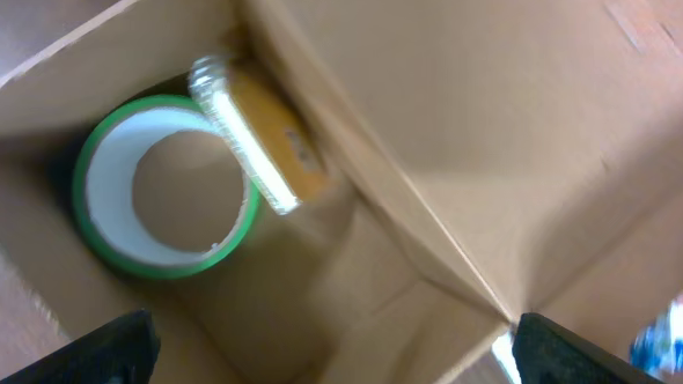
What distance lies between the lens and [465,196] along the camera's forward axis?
0.491 ft

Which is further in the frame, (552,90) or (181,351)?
(181,351)

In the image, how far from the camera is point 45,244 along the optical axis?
0.155 meters

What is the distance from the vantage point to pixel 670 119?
161mm

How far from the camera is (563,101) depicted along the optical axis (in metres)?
0.156

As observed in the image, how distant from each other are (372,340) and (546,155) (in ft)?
0.467

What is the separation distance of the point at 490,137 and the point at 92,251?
0.191 metres

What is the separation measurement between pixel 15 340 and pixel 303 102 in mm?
222

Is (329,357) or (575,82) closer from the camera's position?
(575,82)

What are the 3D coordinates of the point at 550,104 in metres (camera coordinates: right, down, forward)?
(0.086, -0.036, 0.155)

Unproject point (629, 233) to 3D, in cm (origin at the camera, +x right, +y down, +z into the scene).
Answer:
(12.0, 1.7, 15.7)

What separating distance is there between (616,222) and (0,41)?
0.345 m

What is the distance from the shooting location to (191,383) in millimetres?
176

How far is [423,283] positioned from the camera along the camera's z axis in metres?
0.248

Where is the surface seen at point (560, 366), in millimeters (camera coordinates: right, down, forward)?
(45, 36, 77)

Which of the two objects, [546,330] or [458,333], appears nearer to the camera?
[546,330]

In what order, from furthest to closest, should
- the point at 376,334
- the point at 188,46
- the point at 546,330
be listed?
the point at 376,334, the point at 188,46, the point at 546,330

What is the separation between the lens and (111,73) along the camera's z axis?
15.9 centimetres

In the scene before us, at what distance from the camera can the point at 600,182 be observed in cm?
15.6

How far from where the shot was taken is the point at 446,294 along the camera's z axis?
0.710 ft

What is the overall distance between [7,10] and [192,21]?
154mm

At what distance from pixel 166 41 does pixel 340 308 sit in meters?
0.179

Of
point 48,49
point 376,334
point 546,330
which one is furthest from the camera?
point 376,334
